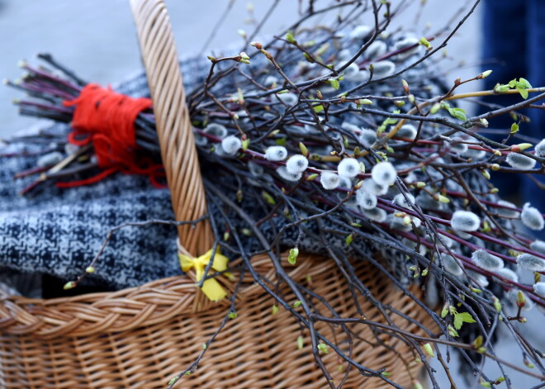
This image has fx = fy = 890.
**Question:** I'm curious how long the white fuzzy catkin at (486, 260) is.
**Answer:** 2 centimeters

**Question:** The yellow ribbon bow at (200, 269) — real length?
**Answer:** 5 centimeters

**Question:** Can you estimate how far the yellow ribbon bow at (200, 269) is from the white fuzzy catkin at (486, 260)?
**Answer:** 22 centimeters

